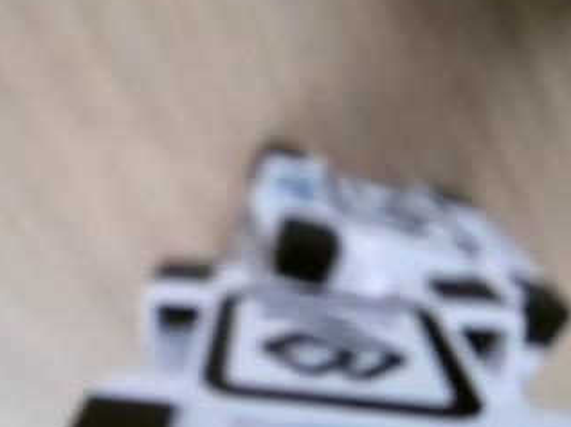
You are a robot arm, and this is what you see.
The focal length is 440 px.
Operator: Is the separation between the surface at (296, 139) and the camera under 6 cm?
Robot: no
Operator: From this vantage point, how far off is the surface at (130, 332)?
Robot: 15.7 cm
Operator: Find the depth of the surface at (557, 393).
Robot: 20.9 cm
Operator: Calculate the distance from the surface at (296, 139) to the surface at (557, 393).
Robot: 15.8 cm
Operator: If you stretched a string from the surface at (436, 182) straight to the surface at (130, 332), how long would it be?
Robot: 11.9 cm
Operator: Where along the depth axis is the surface at (436, 182), counting from the camera?
Robot: 16.1 cm
